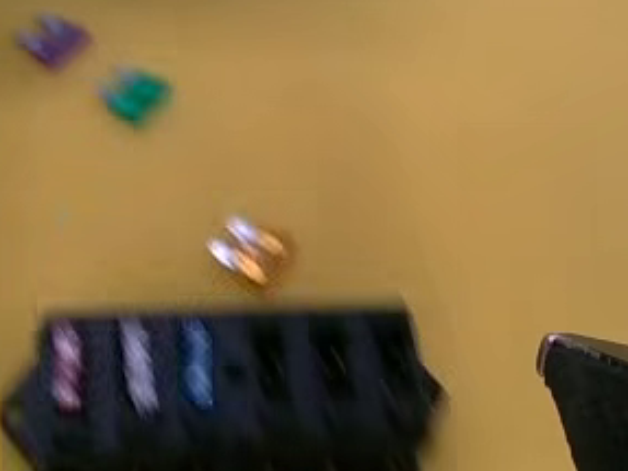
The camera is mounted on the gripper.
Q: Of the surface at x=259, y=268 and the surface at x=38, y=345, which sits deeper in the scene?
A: the surface at x=259, y=268
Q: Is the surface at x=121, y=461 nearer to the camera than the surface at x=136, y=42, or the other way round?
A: the surface at x=121, y=461
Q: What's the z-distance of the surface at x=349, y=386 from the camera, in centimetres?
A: approx. 19.4 cm
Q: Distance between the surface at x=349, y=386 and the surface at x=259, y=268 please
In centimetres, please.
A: approx. 5.2 cm
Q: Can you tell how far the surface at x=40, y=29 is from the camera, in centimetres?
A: approx. 26.6 cm
